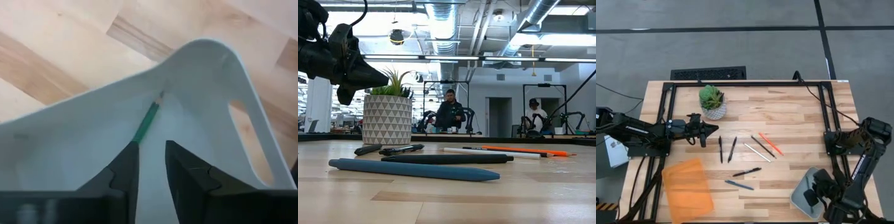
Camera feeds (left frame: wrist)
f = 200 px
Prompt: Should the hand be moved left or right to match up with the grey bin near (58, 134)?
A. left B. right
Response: A

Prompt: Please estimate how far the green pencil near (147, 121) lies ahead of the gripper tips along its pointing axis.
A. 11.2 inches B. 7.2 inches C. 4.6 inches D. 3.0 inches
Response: D

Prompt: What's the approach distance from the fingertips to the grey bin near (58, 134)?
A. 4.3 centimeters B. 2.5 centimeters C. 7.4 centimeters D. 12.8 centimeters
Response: C

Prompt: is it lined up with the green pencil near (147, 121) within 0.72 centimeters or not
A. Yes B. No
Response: B

